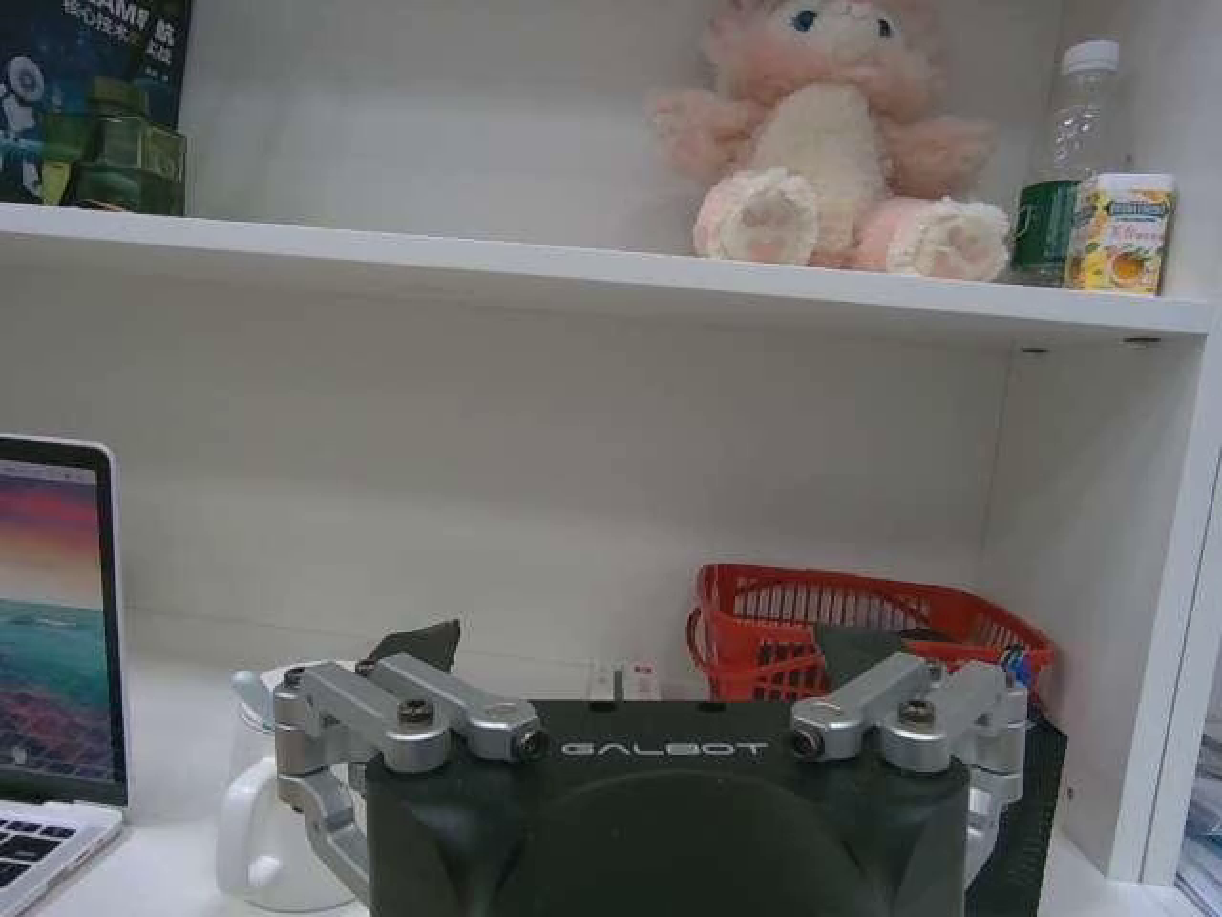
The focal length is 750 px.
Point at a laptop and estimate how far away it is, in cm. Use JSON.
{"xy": [62, 673], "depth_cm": 39.3}
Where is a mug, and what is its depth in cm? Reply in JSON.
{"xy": [270, 868], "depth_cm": 34.7}
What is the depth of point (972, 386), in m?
0.656
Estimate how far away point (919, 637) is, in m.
0.624
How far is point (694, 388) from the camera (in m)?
0.675
